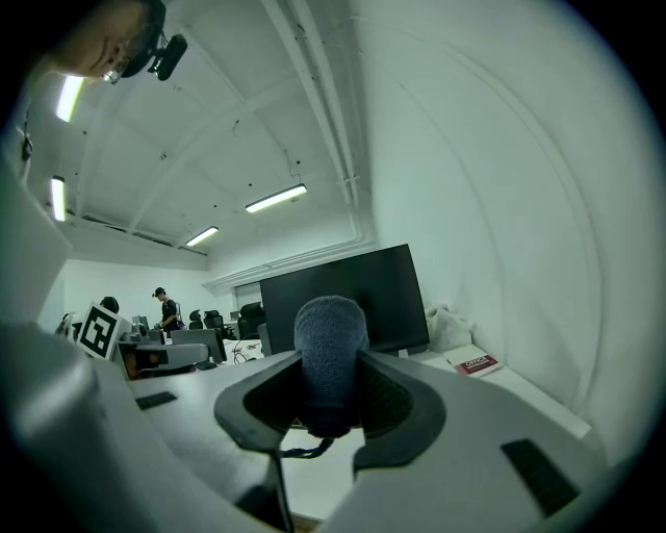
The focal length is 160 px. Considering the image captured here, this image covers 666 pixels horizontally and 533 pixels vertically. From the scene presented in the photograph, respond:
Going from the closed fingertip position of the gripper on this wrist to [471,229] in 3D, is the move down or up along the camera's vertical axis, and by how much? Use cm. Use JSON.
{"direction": "up", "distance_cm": 20.1}

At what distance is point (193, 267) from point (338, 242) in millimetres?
4512

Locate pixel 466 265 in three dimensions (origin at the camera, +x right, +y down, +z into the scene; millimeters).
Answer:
(549, -17, 537)

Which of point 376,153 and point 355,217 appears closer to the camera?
point 376,153

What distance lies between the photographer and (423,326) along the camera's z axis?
0.48 meters

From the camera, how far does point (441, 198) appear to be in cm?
61.4

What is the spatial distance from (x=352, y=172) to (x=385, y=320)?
244.2cm

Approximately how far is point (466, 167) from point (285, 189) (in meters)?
2.58

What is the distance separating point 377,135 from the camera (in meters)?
1.27

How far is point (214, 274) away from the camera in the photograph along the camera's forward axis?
171.99 inches

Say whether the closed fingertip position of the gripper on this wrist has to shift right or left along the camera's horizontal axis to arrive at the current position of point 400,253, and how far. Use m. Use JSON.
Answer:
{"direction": "right", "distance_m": 0.236}

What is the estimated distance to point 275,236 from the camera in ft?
12.68

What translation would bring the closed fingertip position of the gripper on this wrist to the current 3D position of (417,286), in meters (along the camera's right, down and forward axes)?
(0.293, 0.004, 0.392)

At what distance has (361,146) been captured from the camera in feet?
7.12

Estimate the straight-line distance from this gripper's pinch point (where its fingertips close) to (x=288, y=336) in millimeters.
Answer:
532

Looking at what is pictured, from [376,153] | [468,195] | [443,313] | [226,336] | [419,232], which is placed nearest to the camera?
[468,195]

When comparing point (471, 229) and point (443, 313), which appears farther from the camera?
point (443, 313)

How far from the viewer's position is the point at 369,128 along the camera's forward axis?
4.582ft

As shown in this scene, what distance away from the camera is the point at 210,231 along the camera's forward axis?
283.4 centimetres

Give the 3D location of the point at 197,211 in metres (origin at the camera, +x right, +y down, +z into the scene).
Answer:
(-3.160, -1.351, 2.838)

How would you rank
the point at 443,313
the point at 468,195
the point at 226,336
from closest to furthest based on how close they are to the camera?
the point at 468,195, the point at 443,313, the point at 226,336

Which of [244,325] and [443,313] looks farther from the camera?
[244,325]

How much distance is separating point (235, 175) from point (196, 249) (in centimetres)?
335.8

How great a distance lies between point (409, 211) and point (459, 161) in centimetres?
76.0

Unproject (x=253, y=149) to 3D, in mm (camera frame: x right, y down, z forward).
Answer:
(-1257, -1889, 1943)

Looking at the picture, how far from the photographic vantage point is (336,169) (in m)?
2.14

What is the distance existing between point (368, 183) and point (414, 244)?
2.15 meters
